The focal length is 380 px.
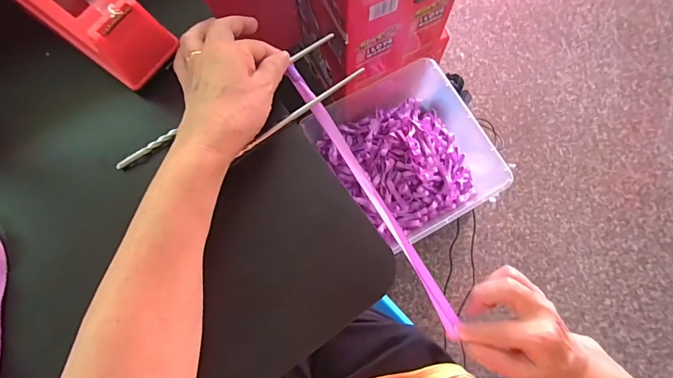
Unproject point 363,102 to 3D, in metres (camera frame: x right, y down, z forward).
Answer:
(0.058, -0.183, 0.802)

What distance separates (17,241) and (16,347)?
0.287 ft

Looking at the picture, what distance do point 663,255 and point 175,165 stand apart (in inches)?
53.62

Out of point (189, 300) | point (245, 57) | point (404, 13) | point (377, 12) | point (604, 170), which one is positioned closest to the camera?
point (189, 300)

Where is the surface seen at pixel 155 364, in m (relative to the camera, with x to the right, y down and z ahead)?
(-0.117, 0.114, 0.253)

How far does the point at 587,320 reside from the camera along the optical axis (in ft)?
3.395

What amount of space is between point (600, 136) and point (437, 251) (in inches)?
25.41

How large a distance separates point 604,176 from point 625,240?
198mm

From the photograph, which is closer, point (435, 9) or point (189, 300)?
point (189, 300)

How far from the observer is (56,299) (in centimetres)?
34.2

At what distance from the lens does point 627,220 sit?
1.097 metres

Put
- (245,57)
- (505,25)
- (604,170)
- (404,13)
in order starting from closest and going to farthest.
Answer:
1. (245,57)
2. (404,13)
3. (604,170)
4. (505,25)

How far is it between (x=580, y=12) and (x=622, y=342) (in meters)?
1.074

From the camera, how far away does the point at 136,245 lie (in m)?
0.250

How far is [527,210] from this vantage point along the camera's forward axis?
1.106 metres

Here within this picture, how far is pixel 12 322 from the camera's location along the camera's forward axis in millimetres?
314

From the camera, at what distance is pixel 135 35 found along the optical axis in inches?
12.28

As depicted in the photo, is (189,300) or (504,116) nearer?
(189,300)

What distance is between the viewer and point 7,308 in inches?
12.38

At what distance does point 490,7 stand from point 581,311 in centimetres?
101.3

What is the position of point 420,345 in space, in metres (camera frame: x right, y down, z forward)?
(0.110, 0.203, 0.492)

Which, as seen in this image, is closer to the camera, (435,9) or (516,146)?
(435,9)

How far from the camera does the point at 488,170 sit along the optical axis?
799mm
